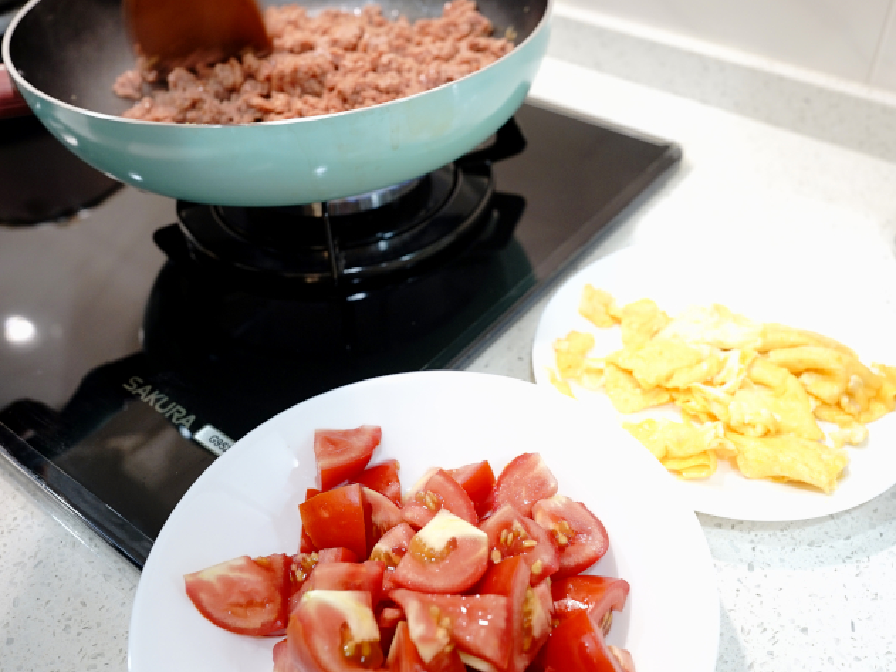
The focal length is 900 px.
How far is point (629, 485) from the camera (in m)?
0.34
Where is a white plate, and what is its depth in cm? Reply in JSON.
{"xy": [764, 307], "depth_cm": 46.6}
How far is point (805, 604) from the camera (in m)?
0.36
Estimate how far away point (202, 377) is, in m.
0.43
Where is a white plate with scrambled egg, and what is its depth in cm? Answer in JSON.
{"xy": [740, 382], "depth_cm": 41.7}
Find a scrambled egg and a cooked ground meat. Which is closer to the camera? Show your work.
Scrambled egg: at (731, 388), depth ≈ 41.3 cm
Cooked ground meat: at (320, 67), depth ≈ 49.2 cm
Depths: 41.3 < 49.2
Closer: scrambled egg
